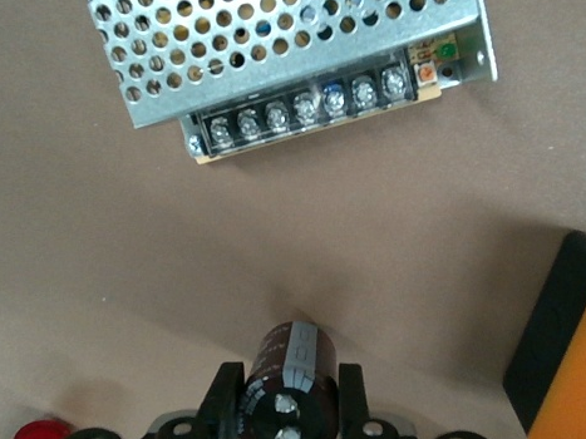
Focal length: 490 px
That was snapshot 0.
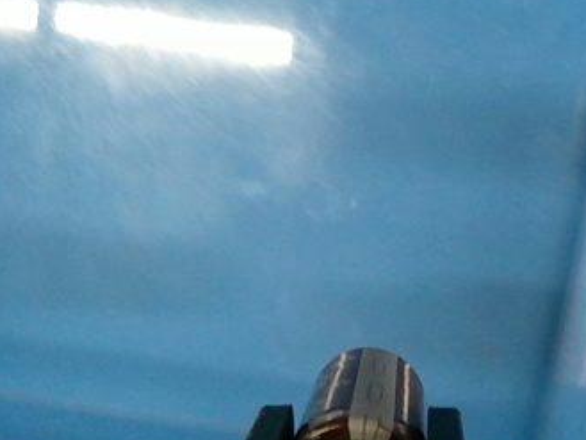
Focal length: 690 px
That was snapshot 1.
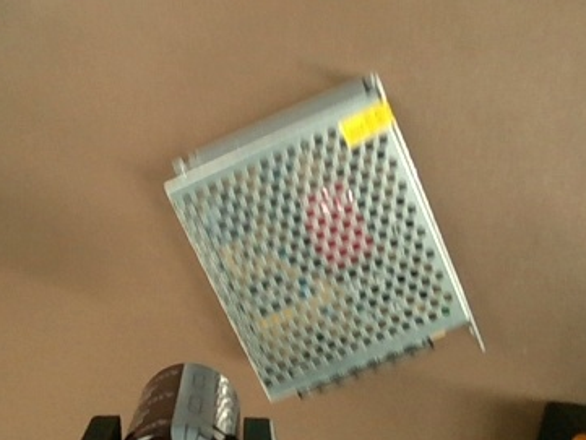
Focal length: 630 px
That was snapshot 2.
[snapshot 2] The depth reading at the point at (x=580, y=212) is 12.1 inches.
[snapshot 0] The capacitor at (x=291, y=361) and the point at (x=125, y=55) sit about 3.8 inches from each other.
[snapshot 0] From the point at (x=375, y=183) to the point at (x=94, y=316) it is 4.9 inches.
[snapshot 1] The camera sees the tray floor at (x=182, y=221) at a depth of 11.9 inches.
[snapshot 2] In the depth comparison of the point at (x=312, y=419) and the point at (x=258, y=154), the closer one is the point at (x=258, y=154).
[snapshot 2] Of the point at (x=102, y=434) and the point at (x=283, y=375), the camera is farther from the point at (x=283, y=375).
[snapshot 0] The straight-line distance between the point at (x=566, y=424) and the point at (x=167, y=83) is 5.8 inches.
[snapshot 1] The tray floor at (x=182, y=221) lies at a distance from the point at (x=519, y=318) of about 6.0 inches.
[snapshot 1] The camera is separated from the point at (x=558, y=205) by 11.1 inches.
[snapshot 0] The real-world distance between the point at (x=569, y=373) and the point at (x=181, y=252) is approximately 5.4 inches.
